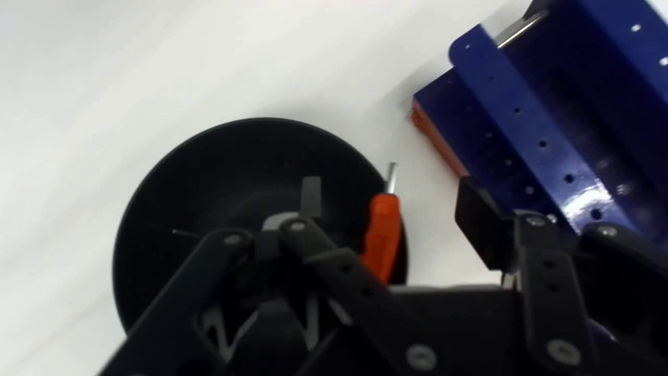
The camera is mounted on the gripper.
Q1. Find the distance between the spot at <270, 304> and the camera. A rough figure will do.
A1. 12 cm.

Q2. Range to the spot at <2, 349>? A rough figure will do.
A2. 31 cm.

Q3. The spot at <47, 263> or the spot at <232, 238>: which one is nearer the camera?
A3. The spot at <232, 238>.

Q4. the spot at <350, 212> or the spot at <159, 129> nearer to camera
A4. The spot at <350, 212>.

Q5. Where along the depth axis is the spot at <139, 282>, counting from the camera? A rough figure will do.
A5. 25 cm.

